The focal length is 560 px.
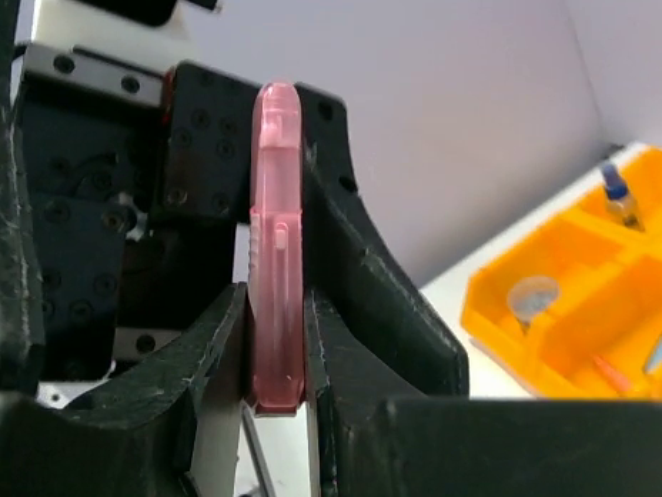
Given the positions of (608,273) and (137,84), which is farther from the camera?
(608,273)

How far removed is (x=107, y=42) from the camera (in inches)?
6.96

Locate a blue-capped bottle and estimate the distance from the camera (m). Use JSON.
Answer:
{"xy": [614, 189], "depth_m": 0.626}

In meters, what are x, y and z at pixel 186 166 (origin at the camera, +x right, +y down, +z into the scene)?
(-0.045, -0.026, 0.171)

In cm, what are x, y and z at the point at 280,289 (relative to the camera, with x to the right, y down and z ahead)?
(-1.2, 0.9, 13.0)

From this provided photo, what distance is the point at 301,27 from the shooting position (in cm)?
68.9

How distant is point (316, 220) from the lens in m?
0.163

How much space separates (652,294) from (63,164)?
1.999 ft

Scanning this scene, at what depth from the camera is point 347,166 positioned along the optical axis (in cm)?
18.4

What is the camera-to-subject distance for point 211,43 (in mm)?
660

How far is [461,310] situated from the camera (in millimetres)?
755

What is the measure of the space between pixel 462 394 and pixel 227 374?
4.8 cm

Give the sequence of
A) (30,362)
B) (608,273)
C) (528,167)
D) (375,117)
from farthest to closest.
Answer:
1. (528,167)
2. (375,117)
3. (608,273)
4. (30,362)

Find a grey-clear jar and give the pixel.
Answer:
(531, 300)

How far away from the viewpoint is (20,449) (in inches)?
1.37

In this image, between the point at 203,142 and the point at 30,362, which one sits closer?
the point at 30,362

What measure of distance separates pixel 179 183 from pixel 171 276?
1.21 inches

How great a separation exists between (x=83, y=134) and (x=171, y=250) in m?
0.045

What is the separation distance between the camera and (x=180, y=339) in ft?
0.341
